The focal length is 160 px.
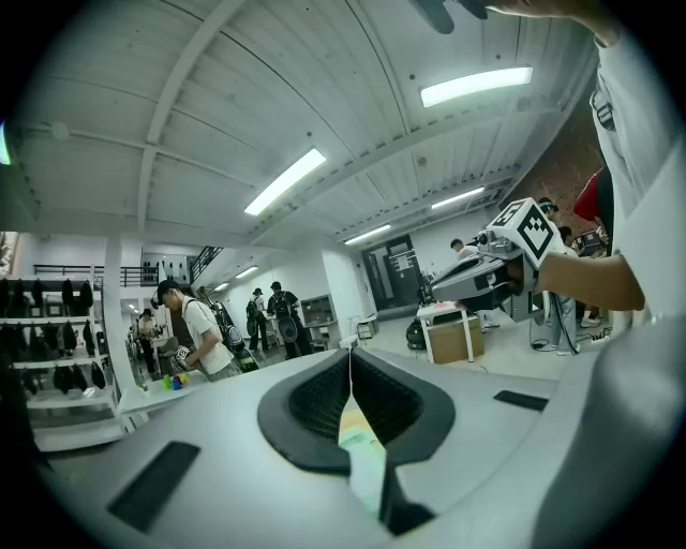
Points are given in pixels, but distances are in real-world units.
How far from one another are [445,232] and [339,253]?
326.1 cm

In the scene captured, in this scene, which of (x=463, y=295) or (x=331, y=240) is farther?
(x=331, y=240)

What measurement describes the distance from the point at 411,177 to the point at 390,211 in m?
1.175

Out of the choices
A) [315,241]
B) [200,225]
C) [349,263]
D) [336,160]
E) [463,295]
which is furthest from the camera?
[349,263]

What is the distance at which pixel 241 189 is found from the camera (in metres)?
1.826

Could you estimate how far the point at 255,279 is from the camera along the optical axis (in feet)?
15.493

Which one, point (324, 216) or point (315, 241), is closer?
point (324, 216)

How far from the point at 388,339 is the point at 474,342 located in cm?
197.9

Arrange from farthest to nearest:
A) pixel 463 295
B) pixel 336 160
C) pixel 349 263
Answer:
pixel 349 263 → pixel 336 160 → pixel 463 295

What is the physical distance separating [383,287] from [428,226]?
2376mm

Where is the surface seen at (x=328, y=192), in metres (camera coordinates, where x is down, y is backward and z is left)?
(-1.136, -2.178, 0.224)

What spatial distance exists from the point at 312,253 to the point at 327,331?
6.025 feet

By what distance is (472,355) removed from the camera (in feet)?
4.989

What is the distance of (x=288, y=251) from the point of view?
3976mm

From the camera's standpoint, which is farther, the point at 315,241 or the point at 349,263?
the point at 349,263

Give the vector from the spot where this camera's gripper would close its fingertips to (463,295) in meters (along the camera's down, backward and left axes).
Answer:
(-0.021, -0.077, -0.152)

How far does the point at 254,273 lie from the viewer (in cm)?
475.7

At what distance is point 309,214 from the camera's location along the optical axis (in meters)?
2.990

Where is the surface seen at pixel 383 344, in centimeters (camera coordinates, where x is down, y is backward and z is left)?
(152.2, -313.2, -80.8)

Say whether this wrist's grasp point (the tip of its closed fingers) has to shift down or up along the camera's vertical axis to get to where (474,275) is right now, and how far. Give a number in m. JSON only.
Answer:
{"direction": "up", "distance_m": 0.049}

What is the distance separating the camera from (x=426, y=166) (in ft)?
7.287

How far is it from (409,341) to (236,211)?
11.819ft

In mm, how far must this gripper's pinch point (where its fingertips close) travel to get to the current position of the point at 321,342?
3635

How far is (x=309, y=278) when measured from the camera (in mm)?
3822

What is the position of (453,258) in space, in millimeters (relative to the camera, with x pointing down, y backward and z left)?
(-372, -4262, -3260)

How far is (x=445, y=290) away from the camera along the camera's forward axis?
0.199 metres

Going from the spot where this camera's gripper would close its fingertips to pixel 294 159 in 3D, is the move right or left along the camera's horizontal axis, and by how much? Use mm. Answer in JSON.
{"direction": "left", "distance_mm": 595}
